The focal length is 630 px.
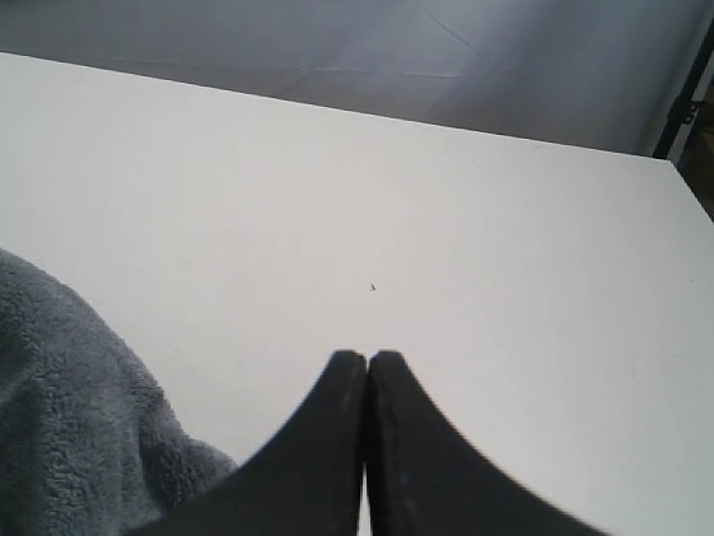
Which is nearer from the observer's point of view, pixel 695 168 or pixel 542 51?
pixel 542 51

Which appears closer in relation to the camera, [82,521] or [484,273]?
[82,521]

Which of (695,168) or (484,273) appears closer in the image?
(484,273)

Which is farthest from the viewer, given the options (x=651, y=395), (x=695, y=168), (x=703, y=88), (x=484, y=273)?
(x=695, y=168)

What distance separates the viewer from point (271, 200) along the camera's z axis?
498 mm

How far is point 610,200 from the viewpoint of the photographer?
0.584 metres

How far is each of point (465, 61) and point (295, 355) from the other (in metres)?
0.845

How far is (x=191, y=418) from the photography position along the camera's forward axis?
319 millimetres

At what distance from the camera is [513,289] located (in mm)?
447

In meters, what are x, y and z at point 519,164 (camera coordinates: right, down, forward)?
(0.161, -0.102, 0.618)

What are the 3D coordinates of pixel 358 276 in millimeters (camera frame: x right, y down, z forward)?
(1, 6, 433)

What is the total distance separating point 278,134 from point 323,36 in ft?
1.780

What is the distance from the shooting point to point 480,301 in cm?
43.1

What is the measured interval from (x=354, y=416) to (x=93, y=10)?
1157mm

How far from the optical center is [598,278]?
47.5cm

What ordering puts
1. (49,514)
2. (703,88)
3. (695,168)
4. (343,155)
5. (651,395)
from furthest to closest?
(695,168) > (703,88) > (343,155) > (651,395) > (49,514)

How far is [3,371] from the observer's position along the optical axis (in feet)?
0.818

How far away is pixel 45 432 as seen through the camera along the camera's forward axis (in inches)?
8.92

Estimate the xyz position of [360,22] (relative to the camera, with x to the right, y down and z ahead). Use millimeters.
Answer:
(6, -413, 1049)

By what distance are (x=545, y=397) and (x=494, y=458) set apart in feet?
0.199

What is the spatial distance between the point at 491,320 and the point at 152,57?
0.918 m

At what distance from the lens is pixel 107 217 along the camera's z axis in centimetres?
44.8

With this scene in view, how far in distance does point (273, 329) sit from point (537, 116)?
88.5 centimetres
